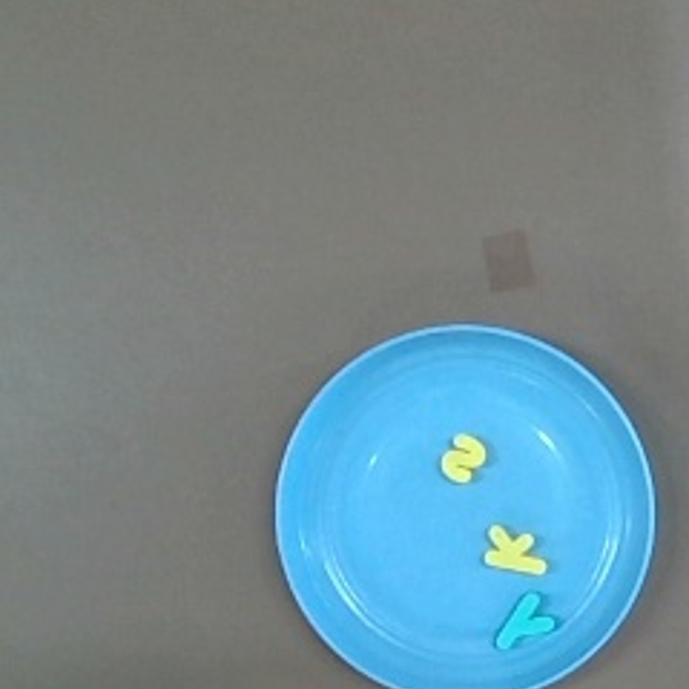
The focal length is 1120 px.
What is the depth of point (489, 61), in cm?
58.7
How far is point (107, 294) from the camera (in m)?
0.601
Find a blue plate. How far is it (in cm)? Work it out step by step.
Location: (394, 515)
Endpoints: (277, 515), (653, 515)
Span in pixels = 653 - 277 = 376 px
True span ≈ 19.7 cm
Distance from the camera = focal length · true span / span in pixels = 1120 · 19.7 / 376 = 58.7 cm
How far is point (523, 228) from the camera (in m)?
0.592
